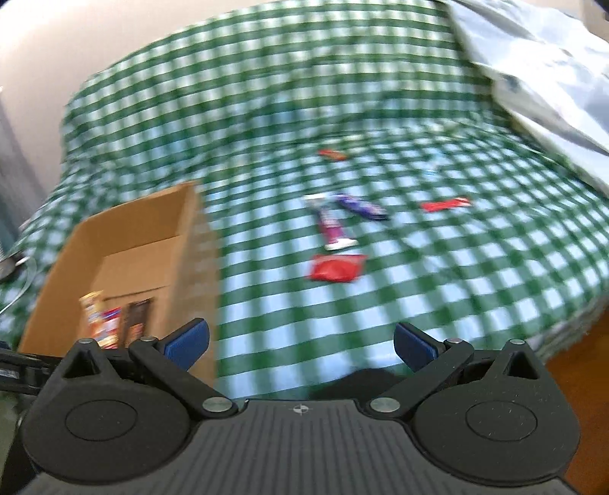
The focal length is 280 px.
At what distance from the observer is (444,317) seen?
0.321m

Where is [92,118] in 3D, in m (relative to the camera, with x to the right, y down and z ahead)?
(-0.597, -0.387, 0.580)

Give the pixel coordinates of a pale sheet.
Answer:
(533,76)

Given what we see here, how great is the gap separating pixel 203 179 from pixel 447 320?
2.098 ft

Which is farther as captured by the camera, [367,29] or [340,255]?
[367,29]

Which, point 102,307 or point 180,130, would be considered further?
point 180,130

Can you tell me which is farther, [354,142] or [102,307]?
[354,142]

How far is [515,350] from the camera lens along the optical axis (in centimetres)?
7.1

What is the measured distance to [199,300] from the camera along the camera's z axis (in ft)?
1.143

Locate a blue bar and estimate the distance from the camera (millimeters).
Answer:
(362, 206), 492 millimeters

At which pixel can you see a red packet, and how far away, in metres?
[337, 267], 0.408 metres

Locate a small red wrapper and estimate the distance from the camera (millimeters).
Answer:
[445,205], 470 millimeters

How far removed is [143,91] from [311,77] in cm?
44.9

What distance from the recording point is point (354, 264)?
406 millimetres

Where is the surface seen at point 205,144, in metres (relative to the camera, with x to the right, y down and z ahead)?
(-0.252, -0.288, 0.681)

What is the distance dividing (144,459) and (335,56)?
0.796 meters

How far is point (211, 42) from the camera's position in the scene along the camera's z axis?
0.550 meters

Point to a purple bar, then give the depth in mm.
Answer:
(331,229), 477 mm

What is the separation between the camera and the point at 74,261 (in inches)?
16.34

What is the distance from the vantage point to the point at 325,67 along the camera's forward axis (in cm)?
61.4

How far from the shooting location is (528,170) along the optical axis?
0.503 metres

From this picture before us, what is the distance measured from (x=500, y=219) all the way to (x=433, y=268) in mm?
192
